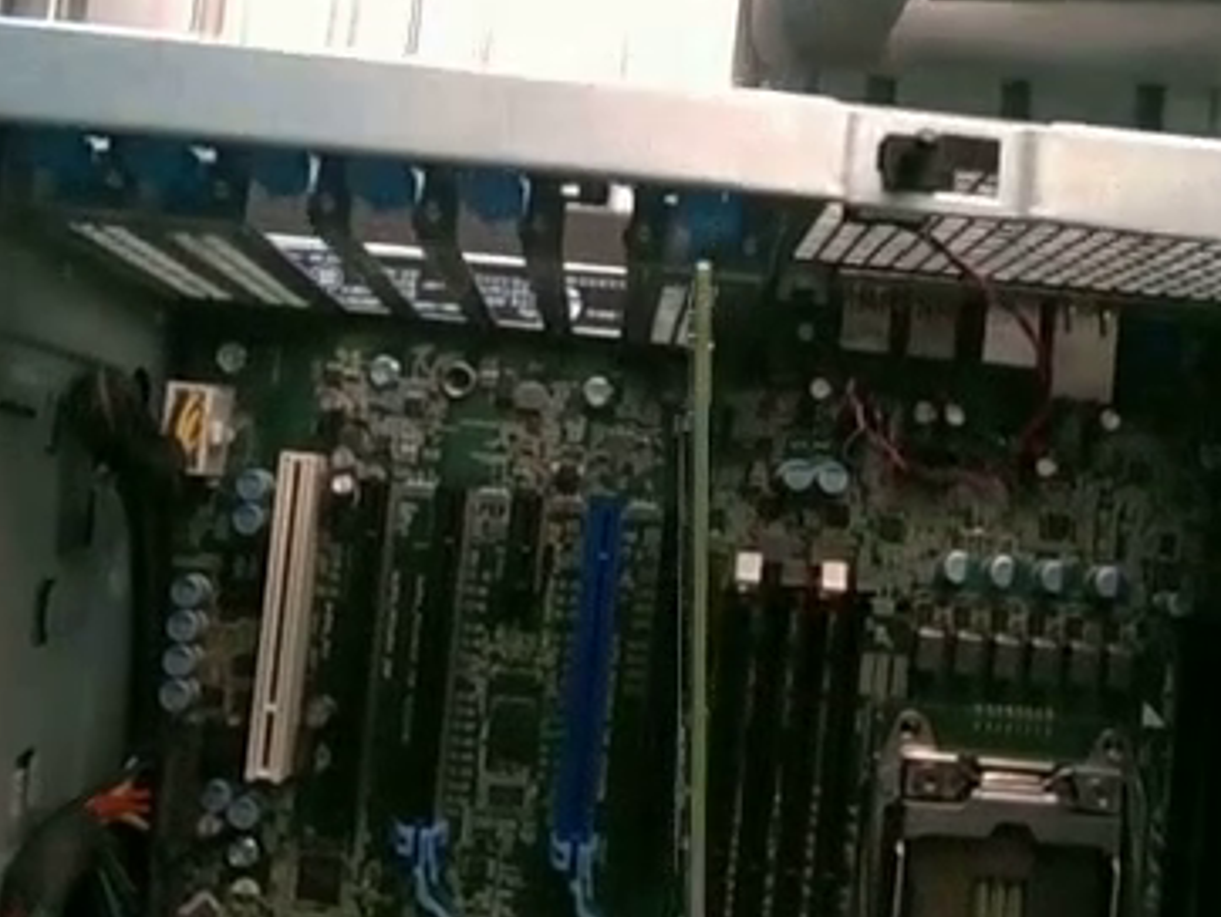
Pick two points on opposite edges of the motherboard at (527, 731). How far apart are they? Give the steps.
Actual size ≈ 27.0 cm
Edges: (167, 742), (1171, 712)
Size in the image = √((1171 − 167)² + (742 − 712)²) = 1004 px
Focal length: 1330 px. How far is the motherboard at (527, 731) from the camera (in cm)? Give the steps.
Depth = focal length × actual size / size in the image = 1330 × 27.0 / 1004 = 35.8 cm
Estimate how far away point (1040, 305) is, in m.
0.339
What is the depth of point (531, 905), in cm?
35.6
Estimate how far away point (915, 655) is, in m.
0.359
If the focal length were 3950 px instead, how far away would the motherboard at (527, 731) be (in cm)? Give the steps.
Depth = focal length × actual size / size in the image = 3950 × 27.0 / 1004 = 106.2 cm
